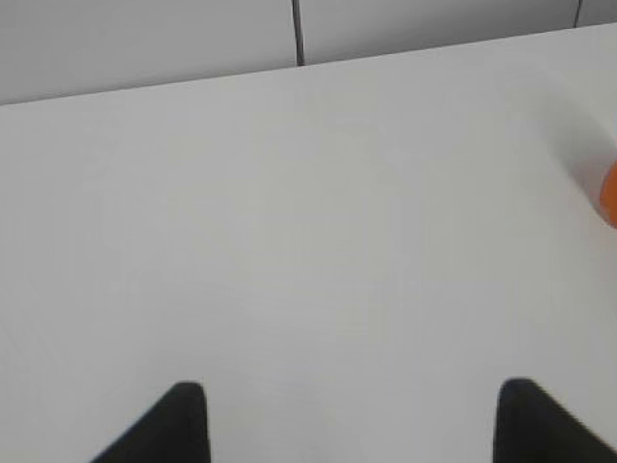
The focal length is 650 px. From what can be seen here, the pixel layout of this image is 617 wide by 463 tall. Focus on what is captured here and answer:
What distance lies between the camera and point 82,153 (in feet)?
2.021

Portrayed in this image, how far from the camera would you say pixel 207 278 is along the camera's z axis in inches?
18.88

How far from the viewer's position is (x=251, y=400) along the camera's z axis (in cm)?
40.0

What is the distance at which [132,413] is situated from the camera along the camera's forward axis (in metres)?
0.400

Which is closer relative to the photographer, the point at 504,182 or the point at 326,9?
the point at 504,182

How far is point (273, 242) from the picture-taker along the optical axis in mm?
504

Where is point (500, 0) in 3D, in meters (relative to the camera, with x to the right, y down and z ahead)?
(0.227, -0.272, 0.764)

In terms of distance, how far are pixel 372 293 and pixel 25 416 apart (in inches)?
9.18

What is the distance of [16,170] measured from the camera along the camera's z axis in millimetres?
601

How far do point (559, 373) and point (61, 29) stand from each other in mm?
577

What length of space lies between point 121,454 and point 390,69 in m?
0.648

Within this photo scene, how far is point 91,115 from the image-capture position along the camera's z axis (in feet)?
2.185

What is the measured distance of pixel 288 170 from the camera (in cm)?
57.3

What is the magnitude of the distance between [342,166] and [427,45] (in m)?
0.295

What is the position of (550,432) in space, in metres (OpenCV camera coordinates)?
(0.036, 0.030, 0.094)

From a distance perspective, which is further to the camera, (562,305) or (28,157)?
(28,157)

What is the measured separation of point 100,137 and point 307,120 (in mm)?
198

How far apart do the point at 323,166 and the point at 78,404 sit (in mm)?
279

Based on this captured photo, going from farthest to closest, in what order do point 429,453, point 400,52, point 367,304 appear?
point 400,52
point 367,304
point 429,453

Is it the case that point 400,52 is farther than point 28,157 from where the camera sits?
Yes

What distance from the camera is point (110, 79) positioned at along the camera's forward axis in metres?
0.727

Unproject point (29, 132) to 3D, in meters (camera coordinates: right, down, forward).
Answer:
(-0.271, -0.096, 0.651)

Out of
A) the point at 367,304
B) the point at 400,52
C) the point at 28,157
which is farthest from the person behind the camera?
the point at 400,52
